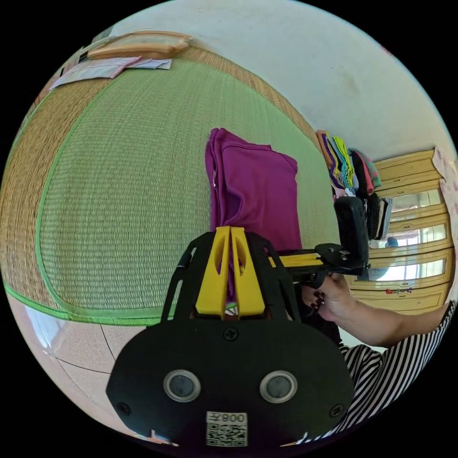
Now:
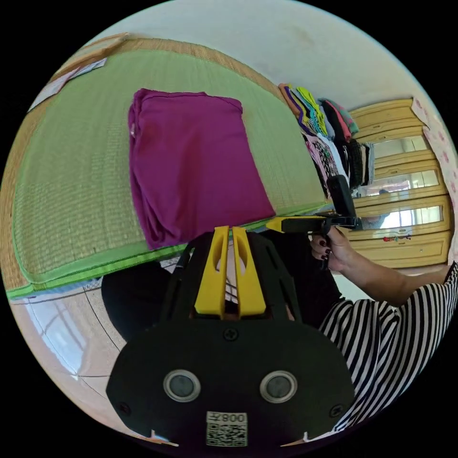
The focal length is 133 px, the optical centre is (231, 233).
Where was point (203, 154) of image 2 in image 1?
[268, 215]
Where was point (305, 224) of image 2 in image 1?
moved
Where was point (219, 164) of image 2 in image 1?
[277, 226]
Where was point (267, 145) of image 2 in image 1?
[307, 202]
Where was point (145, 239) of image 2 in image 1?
hidden
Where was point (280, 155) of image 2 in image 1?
[314, 212]
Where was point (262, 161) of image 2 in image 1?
[301, 220]
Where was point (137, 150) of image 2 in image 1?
[217, 200]
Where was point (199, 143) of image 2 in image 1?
[265, 204]
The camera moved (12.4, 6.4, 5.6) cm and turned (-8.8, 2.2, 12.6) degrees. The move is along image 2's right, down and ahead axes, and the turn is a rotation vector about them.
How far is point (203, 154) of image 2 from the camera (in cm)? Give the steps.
Match in image 1: (268, 215)
Lens distortion: too large to triangulate
Depth by eye ≈ 26.5 cm
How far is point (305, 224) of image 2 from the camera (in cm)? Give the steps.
Match in image 1: it moved, so can't triangulate
Depth by eye ≈ 20.6 cm
